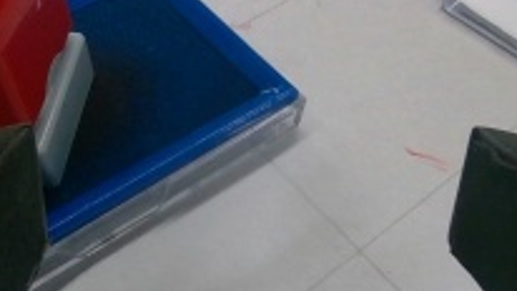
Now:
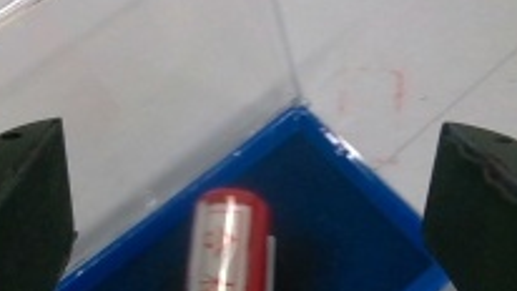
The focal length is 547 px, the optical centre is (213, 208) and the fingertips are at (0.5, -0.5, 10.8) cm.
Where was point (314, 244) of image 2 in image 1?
[139, 70]
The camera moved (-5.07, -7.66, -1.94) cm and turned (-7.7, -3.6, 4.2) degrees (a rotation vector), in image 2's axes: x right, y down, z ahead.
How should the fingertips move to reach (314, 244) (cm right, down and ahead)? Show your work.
In image 1: (139, 70)
Lens distortion: small
With the camera's turn undone = (139, 70) rotated by (7.7, 3.6, -4.2) degrees = (158, -5)
Disparity in y = -5 − 244 = -249 px
Pixels from centre = -5 − 208 = -213 px
Depth = (focal length × move down − pixels from centre × move ahead) ÷ disparity = (547 × (-7.66) − (-213) × (-1.94)) ÷ (-249) = (-4190.02 − 413.22) ÷ (-249) = -4603.24 ÷ (-249) = 18.5 cm
Right of the camera = (x − centre x) × depth ÷ focal length = (314 − 213) × 18.5 ÷ 547 = 3.4 cm
Down from the camera = (y − centre y) × depth ÷ focal length = (244 − 208) × 18.5 ÷ 547 = 1.2 cm
From the fingertips = (right, down, depth) − fingertips = (3.4, 1.2, 18.5) − (0.5, -0.5, 10.8) = (2.9, 1.7, 7.7) cm
If I closed now, would that point be between the fingertips? no
